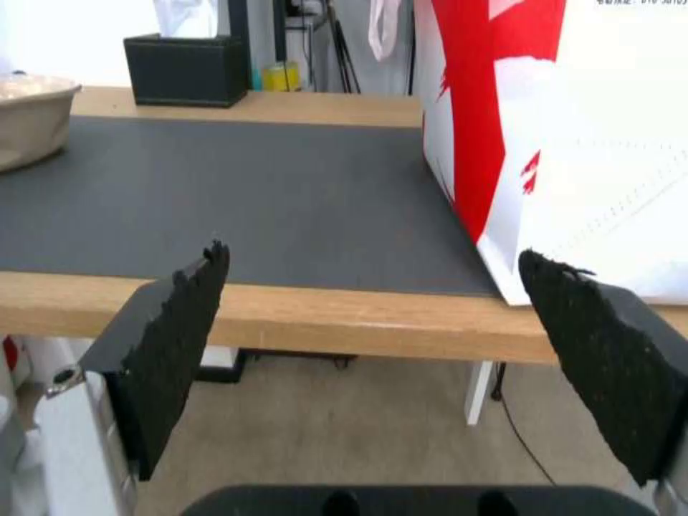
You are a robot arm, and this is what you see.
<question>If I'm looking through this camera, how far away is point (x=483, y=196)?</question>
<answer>About 25.6cm from the camera.</answer>
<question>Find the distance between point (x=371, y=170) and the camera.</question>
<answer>Its depth is about 46.2cm.</answer>
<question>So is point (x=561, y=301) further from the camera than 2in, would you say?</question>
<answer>Yes.</answer>
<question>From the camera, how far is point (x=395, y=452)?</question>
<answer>I'd estimate 115.0cm.</answer>
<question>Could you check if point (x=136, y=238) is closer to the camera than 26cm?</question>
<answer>No.</answer>
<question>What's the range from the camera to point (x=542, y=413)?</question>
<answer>124.8cm.</answer>
